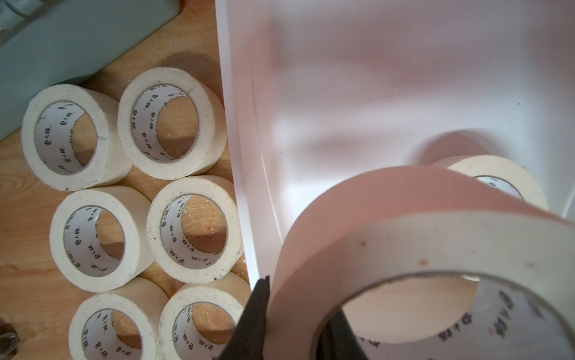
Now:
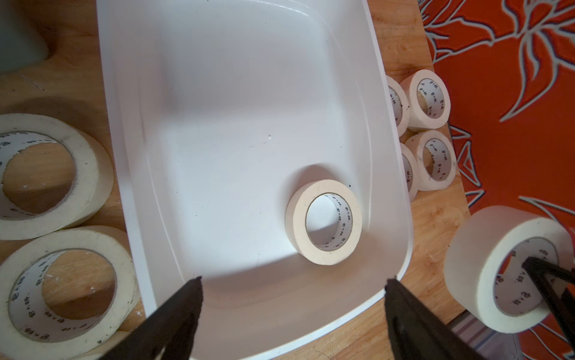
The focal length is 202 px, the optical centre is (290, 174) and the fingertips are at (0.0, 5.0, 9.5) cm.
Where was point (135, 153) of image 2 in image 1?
[244, 108]
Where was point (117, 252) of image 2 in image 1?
[228, 204]
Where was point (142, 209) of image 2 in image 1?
[248, 167]
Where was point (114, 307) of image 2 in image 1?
[225, 253]
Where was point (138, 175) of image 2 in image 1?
[246, 131]
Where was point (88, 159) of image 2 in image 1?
[207, 112]
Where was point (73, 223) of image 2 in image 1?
[197, 172]
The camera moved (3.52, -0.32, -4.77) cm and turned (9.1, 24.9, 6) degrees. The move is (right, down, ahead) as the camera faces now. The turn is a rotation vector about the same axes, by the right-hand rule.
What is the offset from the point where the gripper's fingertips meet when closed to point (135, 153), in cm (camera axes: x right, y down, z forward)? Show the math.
In image 1: (244, 108)
Lens distortion: small, but non-square pixels can throw off triangulation
Estimated depth ≈ 19.3 cm
Right of the camera = (x - centre x) * depth / focal length = (135 - 290) * 19.3 / 202 = -14.8 cm
Down from the camera = (y - centre y) * depth / focal length = (153 - 174) * 19.3 / 202 = -2.0 cm
From the fingertips = (right, down, depth) - fingertips = (-14.8, -2.0, 19.3) - (0.0, 5.0, 9.5) = (-14.8, -7.0, 9.8) cm
Would the fingertips close on that exact spot? no
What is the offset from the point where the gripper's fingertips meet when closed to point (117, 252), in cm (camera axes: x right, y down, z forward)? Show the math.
In image 1: (228, 204)
Lens distortion: small, but non-square pixels can throw off triangulation
Estimated depth ≈ 21.2 cm
Right of the camera ≈ -18.2 cm
Down from the camera ≈ 7.7 cm
From the fingertips = (right, down, depth) - fingertips = (-18.2, 7.7, 21.2) - (0.0, 5.0, 9.5) = (-18.2, 2.7, 11.7) cm
Would the fingertips close on that exact spot? no
